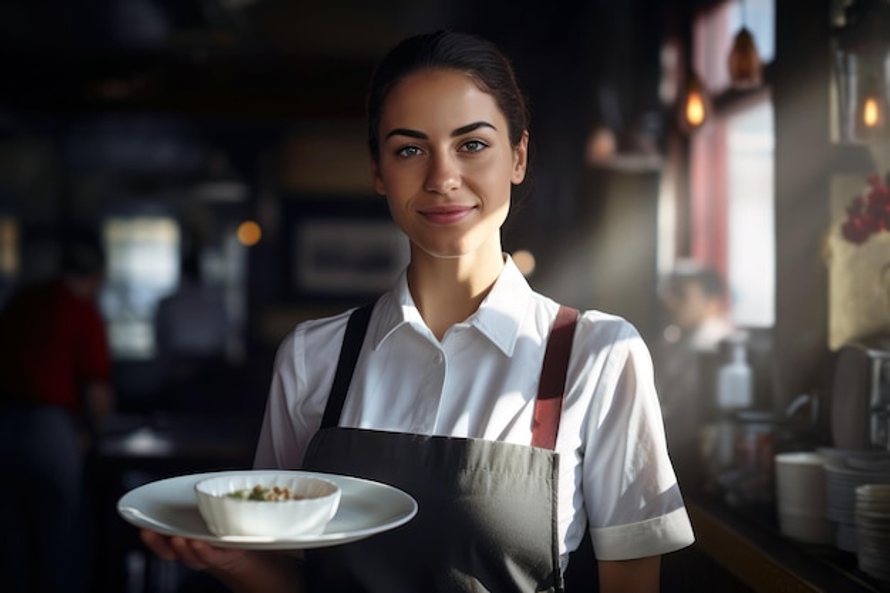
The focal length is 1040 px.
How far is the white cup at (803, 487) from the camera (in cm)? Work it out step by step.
Edge pixels: (800, 451), (800, 514)
True size ≈ 13.0 cm
Size in the image = 514 - 451 = 63 px
Distance = focal length × true size / size in the image = 1040 × 13.0 / 63 = 214.6 cm
